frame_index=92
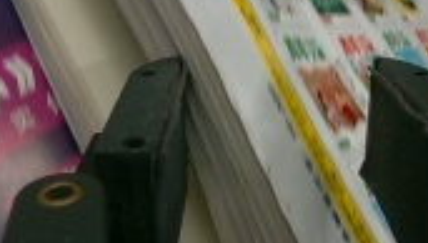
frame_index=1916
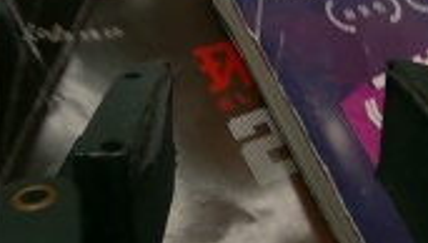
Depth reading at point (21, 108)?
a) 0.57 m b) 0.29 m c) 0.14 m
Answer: c) 0.14 m
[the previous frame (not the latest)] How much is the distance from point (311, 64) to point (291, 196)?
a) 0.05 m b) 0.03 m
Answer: a) 0.05 m
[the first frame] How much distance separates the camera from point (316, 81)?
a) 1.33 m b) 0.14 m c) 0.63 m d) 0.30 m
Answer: b) 0.14 m
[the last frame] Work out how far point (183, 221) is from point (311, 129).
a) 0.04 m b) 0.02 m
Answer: a) 0.04 m
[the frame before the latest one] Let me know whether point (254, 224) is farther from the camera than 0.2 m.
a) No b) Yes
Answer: a) No
